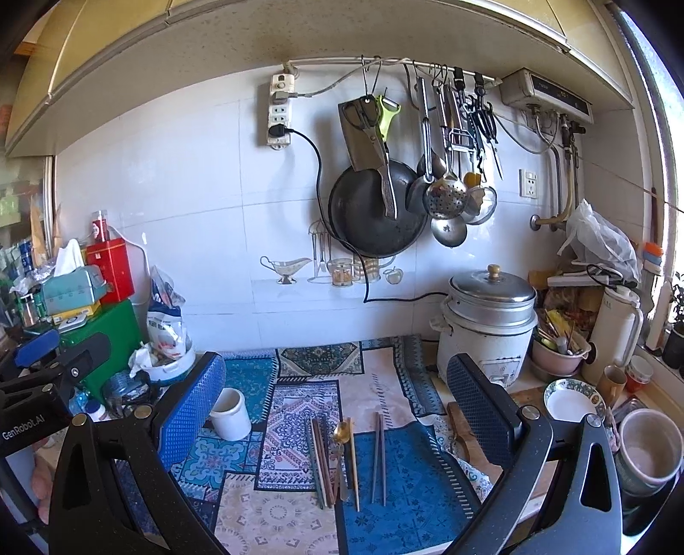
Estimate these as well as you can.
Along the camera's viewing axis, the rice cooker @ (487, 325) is 47.5 cm out.
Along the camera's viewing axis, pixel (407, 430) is 48.0 cm out.
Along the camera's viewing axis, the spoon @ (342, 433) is 47.6 cm out.
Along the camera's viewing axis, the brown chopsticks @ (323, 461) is 41.1 cm out.
